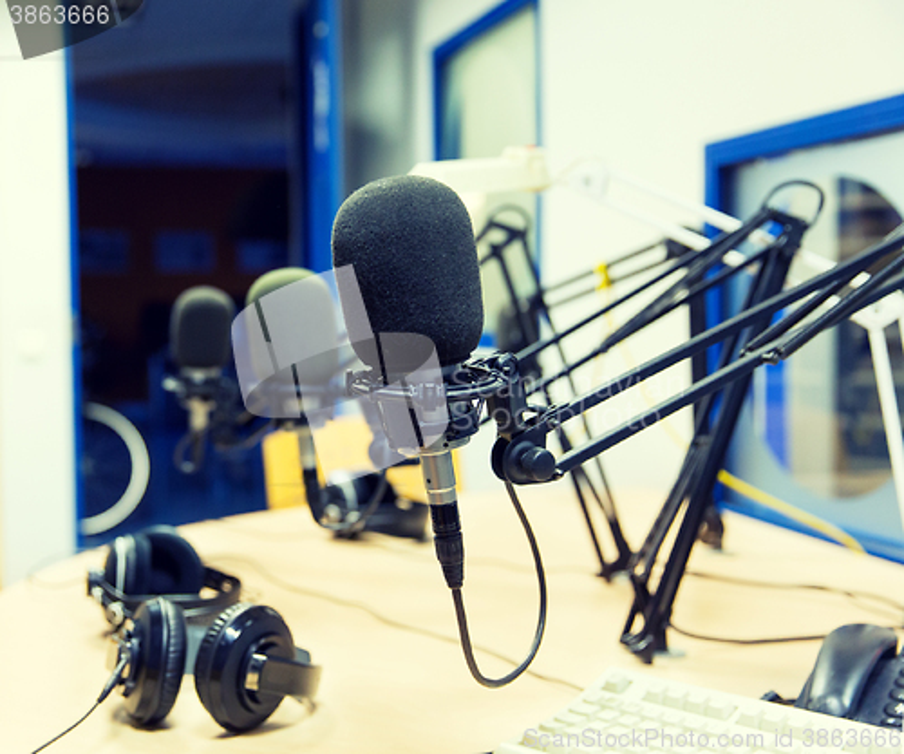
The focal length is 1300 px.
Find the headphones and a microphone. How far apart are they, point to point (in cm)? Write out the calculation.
Headphones: pixel (219, 664), depth ≈ 103.4 cm
Microphone: pixel (416, 328), depth ≈ 89.6 cm
Gap in the image plane ≈ 30.8 cm
Depth gap = 103.4 - 89.6 = 13.8 cm
Total distance = √(gap in the image plane² + depth gap²) = √(30.8² + 13.8²) = 33.8 cm
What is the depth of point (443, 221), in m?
0.904
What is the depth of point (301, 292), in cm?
126.5
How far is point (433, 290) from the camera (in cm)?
89.4
